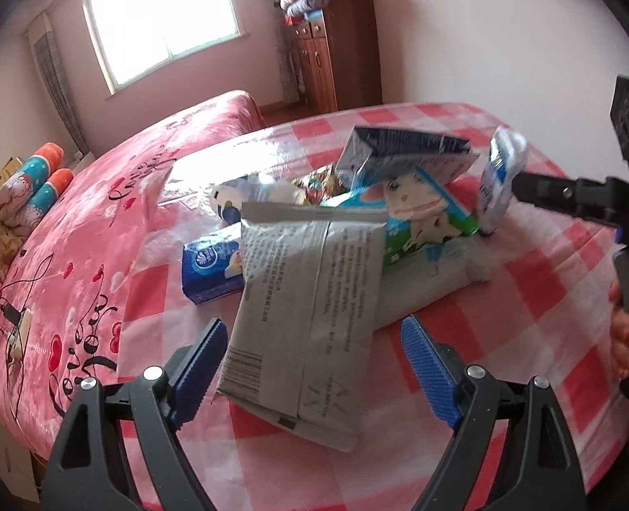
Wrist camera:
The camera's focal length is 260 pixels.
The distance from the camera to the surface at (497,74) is 0.50 m.
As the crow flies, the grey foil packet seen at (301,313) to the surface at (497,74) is 0.94 m.
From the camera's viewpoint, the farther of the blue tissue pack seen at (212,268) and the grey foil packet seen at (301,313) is the blue tissue pack.
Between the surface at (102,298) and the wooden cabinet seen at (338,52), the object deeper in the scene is the wooden cabinet seen at (338,52).
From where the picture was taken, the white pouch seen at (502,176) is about 0.14 m away.
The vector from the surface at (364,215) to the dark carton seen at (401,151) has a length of 0.06 m.
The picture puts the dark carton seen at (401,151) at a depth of 0.17 m.
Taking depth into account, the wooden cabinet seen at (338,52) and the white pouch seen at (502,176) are 1.45 m apart.
